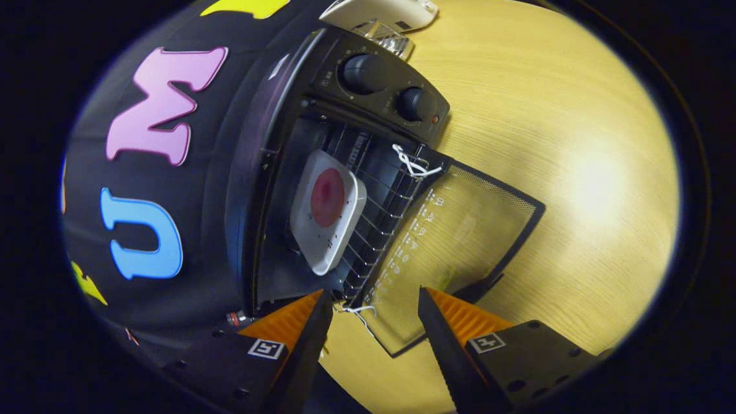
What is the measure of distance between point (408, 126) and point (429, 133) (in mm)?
35

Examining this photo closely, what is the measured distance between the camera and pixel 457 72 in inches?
8.27

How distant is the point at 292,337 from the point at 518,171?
9.34 inches

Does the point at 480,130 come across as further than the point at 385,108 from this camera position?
Yes

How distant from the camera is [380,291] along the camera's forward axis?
0.247m

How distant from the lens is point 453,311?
4.08 inches

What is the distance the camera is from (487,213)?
0.600 feet

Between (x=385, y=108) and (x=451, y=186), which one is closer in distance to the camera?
(x=385, y=108)

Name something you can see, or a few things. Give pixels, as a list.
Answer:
- wire rack (381, 219)
- black toaster oven (381, 89)
- white square plate (328, 209)
- light wooden table (569, 161)

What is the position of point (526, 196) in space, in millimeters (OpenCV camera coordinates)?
(152, -10, 158)

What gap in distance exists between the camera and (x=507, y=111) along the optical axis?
0.171 metres

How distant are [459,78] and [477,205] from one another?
0.655 feet

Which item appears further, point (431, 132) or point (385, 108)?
point (431, 132)

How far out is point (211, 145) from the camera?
41.8 centimetres

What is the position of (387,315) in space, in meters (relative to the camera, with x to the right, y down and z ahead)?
(0.024, 0.161, 0.235)

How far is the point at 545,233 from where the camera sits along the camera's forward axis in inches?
5.58

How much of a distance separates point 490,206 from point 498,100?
147 mm

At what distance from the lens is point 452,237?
202 millimetres
